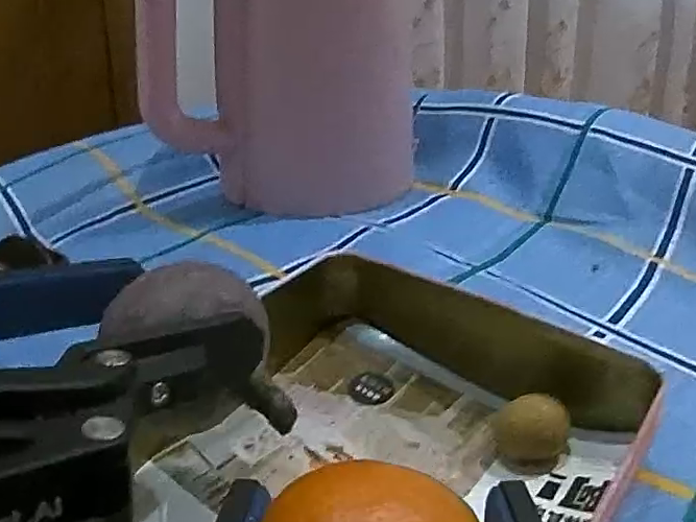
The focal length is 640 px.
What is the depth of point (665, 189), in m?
0.36
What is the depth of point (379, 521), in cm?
9.6
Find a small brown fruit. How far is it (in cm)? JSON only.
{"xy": [531, 430], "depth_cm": 21.8}
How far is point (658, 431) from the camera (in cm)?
24.1
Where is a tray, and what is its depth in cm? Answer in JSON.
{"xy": [618, 386], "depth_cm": 21.6}
